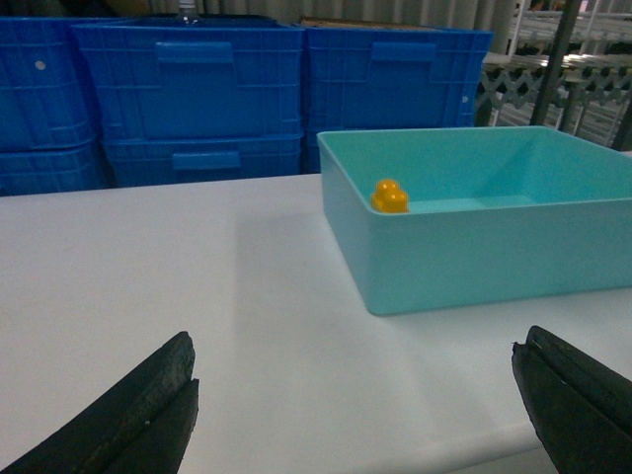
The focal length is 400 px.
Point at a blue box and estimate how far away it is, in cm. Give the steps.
Position in the image: (207, 79)
Edges: (94, 80), (299, 76)
Apparent size = √((299 - 94)² + (80 - 76)²) = 205 px
Physical size ≈ 28.9 cm
Distance = focal length × physical size / apparent size = 400 × 28.9 / 205 = 56.4 cm
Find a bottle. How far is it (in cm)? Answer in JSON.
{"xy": [188, 17], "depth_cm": 79.7}
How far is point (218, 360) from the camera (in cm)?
29.8
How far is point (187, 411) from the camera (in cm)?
9.1
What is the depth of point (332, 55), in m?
0.627
